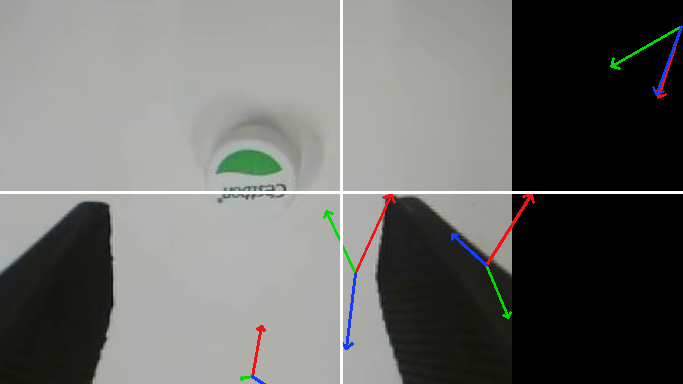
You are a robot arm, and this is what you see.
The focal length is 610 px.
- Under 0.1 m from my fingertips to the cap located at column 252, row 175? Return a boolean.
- true
